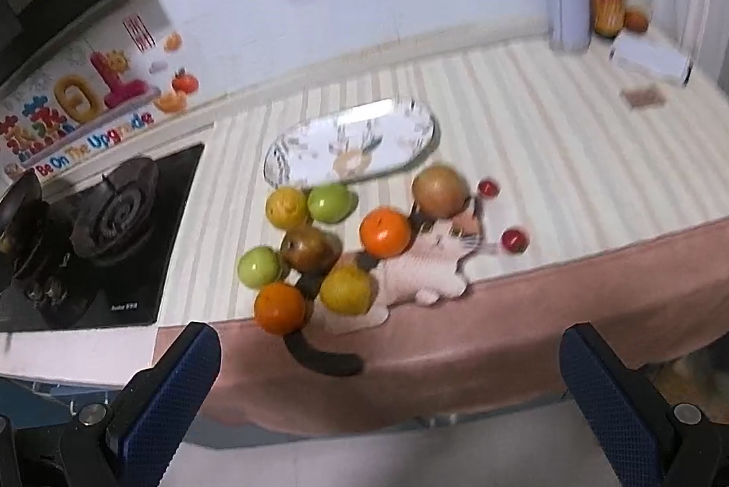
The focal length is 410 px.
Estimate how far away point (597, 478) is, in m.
0.839
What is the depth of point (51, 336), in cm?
57.9
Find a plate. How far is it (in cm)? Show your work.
Location: (372, 139)
Edges: (263, 171), (434, 121)
Size in pixels = √((434 − 263)² + (171 − 121)²) = 178 px
True size ≈ 28.5 cm
Depth = focal length × true size / size in pixels = 410 × 28.5 / 178 = 65.6 cm
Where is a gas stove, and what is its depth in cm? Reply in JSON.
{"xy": [96, 268], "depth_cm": 64.8}
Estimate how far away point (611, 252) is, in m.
0.436
